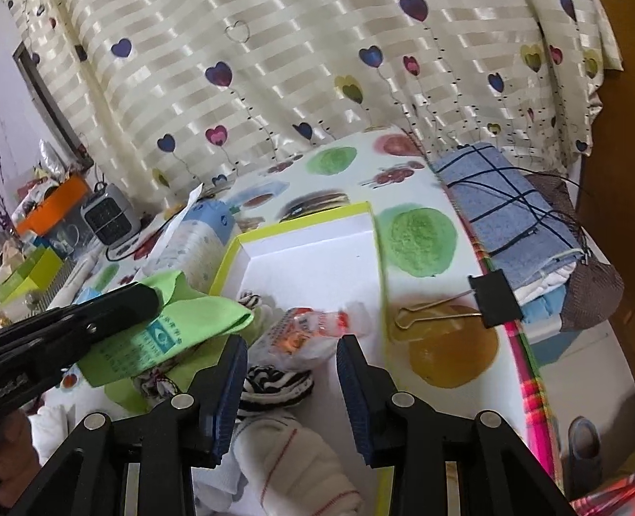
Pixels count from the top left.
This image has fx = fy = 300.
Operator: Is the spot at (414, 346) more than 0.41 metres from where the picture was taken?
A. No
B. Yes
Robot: A
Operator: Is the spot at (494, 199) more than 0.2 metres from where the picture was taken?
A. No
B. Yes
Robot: B
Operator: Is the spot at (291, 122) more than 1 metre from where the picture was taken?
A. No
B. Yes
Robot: A
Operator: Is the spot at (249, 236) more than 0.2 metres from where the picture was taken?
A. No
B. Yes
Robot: B
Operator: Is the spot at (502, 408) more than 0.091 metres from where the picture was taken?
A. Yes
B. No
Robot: A
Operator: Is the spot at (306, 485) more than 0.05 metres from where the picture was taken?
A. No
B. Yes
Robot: B
